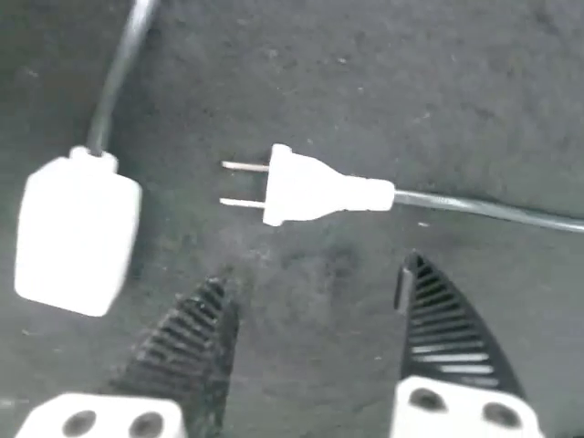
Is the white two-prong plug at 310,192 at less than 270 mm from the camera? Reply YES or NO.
YES.
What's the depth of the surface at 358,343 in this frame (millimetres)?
173 mm.
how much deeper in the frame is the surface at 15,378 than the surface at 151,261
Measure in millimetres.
29 mm.
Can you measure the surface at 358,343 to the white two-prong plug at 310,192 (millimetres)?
75 mm.
